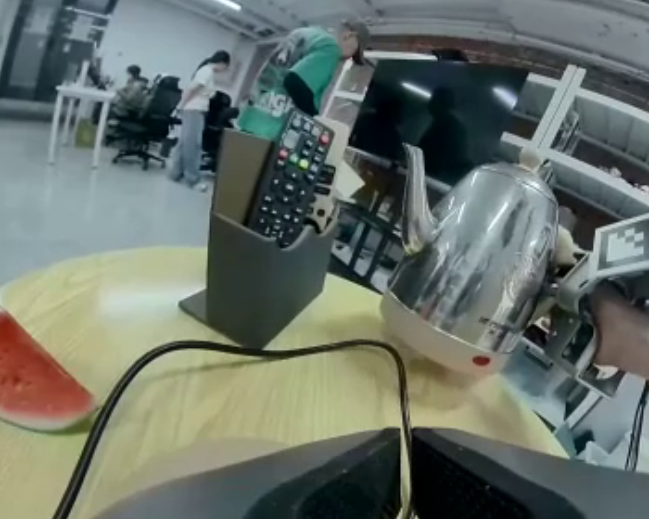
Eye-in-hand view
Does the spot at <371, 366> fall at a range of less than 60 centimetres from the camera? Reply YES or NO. YES
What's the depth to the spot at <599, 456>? 69.6 centimetres
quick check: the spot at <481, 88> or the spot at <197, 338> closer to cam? the spot at <197, 338>
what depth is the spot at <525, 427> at 23.3 centimetres
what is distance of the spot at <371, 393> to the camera 23.7 centimetres
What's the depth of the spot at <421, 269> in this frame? 24.4 centimetres
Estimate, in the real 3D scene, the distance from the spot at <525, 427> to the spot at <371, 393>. 20.0 centimetres
